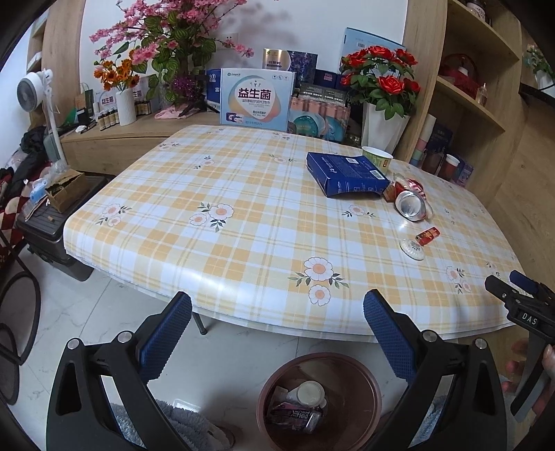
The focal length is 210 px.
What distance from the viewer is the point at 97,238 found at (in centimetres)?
25.7

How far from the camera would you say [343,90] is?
0.72 m

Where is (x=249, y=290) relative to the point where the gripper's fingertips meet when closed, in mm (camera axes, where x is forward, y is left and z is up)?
(110, 31, -35)

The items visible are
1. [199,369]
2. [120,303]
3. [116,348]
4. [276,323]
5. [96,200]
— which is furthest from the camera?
[120,303]

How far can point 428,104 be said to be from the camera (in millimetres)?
467

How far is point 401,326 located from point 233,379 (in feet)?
2.14

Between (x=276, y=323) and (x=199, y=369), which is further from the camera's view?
(x=199, y=369)

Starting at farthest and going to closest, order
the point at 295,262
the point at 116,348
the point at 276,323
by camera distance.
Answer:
1. the point at 295,262
2. the point at 276,323
3. the point at 116,348

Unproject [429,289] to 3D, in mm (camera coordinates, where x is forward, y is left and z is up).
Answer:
(257, -236, -91)

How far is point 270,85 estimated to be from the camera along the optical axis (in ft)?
2.06

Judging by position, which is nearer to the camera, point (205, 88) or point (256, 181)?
point (256, 181)

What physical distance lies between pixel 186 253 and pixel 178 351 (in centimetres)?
52.0

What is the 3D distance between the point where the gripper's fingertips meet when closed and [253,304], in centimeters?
11.9

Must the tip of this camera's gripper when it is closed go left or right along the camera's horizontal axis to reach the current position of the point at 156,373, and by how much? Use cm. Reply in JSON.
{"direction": "left", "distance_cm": 4.8}

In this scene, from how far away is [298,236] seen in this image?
30.9cm

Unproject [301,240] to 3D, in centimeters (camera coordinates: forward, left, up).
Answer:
(30.4, -3.7, -1.5)

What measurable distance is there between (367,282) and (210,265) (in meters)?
0.21

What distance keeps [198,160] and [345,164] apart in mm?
331

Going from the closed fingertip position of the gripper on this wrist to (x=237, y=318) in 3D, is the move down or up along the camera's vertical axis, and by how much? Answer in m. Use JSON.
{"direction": "down", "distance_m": 0.070}

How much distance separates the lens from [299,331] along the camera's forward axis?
232 millimetres

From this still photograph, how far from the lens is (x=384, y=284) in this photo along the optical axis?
0.853 feet

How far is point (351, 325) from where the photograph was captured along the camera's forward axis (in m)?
0.23

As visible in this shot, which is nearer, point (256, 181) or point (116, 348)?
point (116, 348)

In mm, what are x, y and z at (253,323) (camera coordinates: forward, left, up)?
(236, 27, -110)

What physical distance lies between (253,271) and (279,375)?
25.5cm

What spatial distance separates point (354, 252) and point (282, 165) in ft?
0.87

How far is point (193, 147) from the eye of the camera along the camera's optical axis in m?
0.51
